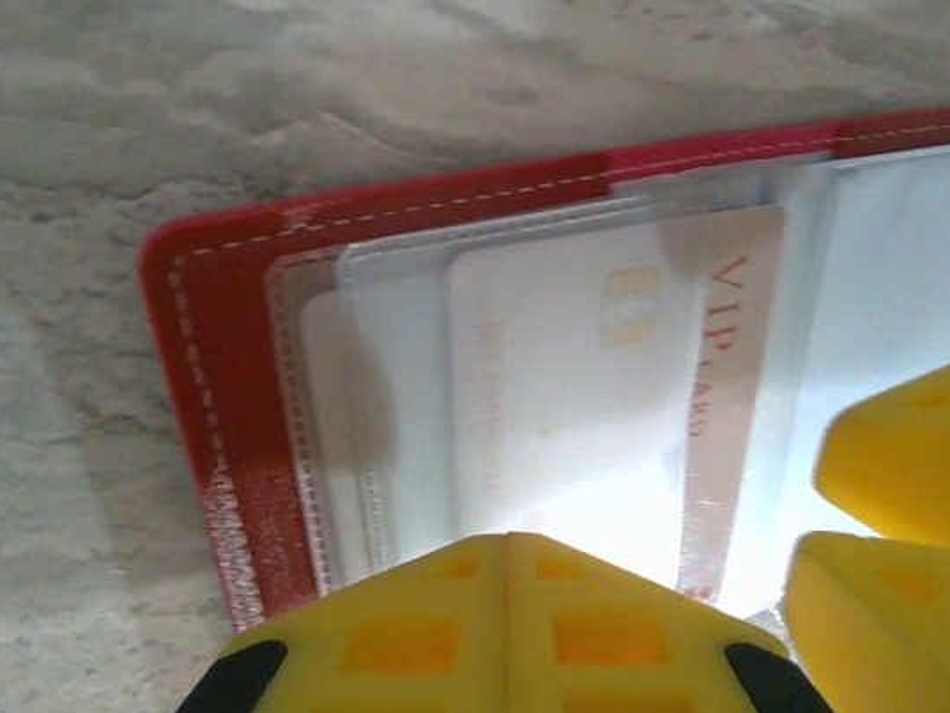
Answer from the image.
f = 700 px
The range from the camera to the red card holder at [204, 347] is eight centimetres.
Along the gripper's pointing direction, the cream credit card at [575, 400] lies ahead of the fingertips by two centimetres.
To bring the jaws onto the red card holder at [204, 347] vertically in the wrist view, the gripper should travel three centimetres up.
